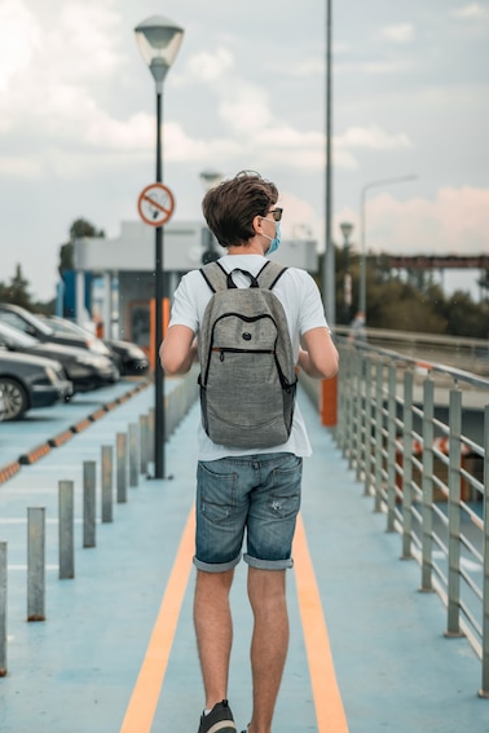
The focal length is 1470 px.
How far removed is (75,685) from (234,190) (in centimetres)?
243

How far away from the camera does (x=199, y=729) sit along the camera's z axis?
482 centimetres

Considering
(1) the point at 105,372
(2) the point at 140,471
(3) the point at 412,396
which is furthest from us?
(1) the point at 105,372

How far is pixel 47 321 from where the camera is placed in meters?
31.1

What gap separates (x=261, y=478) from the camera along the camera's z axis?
468cm

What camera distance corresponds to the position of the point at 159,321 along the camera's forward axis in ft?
47.3

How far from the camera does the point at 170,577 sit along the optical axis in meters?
8.73

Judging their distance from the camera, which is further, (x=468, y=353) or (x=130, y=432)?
(x=468, y=353)

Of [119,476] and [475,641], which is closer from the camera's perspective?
[475,641]

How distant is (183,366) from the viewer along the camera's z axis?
470 centimetres

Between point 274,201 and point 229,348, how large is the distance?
545 mm

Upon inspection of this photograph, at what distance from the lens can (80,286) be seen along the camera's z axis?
53433mm

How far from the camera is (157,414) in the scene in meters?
14.5

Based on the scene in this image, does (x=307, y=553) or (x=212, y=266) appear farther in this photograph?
(x=307, y=553)

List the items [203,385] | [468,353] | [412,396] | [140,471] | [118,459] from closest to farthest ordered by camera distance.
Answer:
[203,385] < [412,396] < [118,459] < [140,471] < [468,353]

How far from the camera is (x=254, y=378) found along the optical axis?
180 inches

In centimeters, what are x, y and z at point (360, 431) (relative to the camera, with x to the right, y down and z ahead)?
(111, 62, 1414)

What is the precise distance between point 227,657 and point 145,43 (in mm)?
10481

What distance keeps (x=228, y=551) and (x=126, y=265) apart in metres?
47.8

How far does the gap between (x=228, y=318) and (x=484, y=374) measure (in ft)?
124

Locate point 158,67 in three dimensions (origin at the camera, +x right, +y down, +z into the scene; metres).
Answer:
(-0.85, -2.94, 14.50)

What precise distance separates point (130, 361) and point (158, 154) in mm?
21346

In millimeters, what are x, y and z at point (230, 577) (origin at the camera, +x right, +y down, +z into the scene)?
(-45, 700, 4885)
